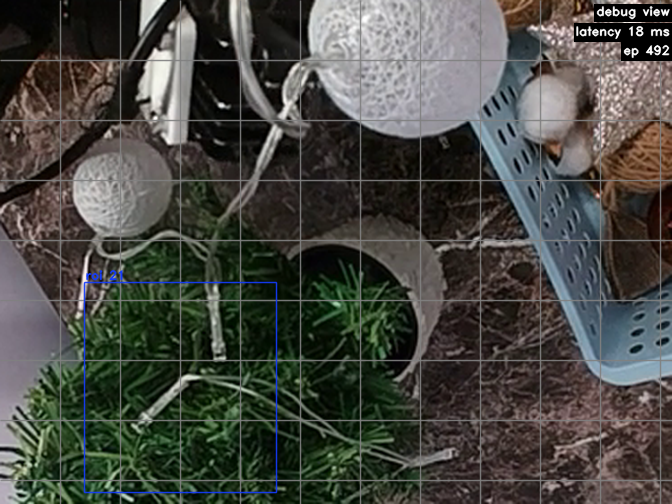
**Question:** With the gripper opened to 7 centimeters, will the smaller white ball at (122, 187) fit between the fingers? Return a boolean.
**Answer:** true

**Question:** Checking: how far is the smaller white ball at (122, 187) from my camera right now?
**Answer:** 28.5 centimeters

